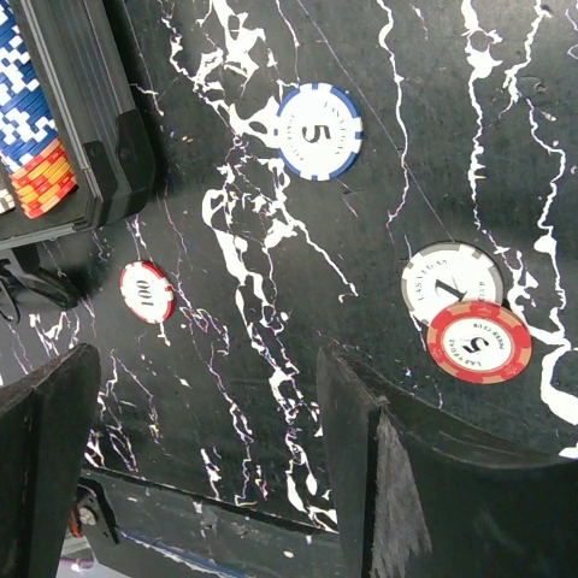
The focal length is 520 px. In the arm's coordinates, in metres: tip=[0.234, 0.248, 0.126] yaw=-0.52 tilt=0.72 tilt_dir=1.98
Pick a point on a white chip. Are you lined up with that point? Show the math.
White chip: pixel (147, 292)
Where the gripper would land if it went straight down: (355, 240)
Error right in the image ≈ -0.124 m
Error up in the image ≈ -0.059 m
Image right, in the arm's axes = (cos(yaw), sin(yaw)) = (cos(-0.52), sin(-0.52)) = (0.868, -0.497)
Image up, in the arm's axes = (-sin(yaw), cos(yaw)) = (0.497, 0.868)
Move = error right · image right + error up · image up = -0.124 · (0.868, -0.497) + (-0.059) · (0.497, 0.868) = (-0.137, 0.010) m
Goal = tip + move = (0.234, 0.248) + (-0.137, 0.010) = (0.097, 0.258) m
Distance to move = √((-0.137)² + 0.010²) = 0.137 m
Lined up (within 0.02 m)? 0.137 ≥ 0.02, so no
